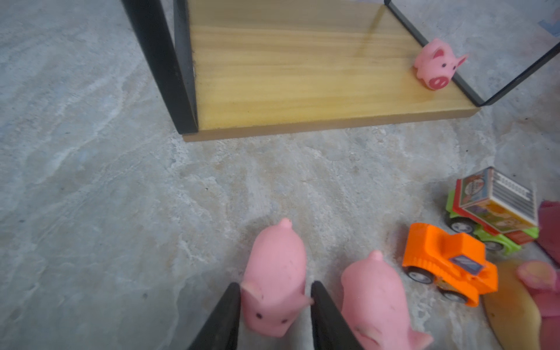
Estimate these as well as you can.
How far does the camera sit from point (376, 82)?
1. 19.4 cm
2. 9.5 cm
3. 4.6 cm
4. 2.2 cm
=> 1. 19.4 cm
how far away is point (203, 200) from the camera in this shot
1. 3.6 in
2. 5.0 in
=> 2. 5.0 in
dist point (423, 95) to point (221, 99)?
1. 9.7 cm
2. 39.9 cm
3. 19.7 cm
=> 3. 19.7 cm
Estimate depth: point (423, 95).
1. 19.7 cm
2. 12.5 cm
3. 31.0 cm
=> 1. 19.7 cm
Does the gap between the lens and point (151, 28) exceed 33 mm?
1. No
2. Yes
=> 2. Yes
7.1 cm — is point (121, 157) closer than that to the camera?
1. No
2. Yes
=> 1. No
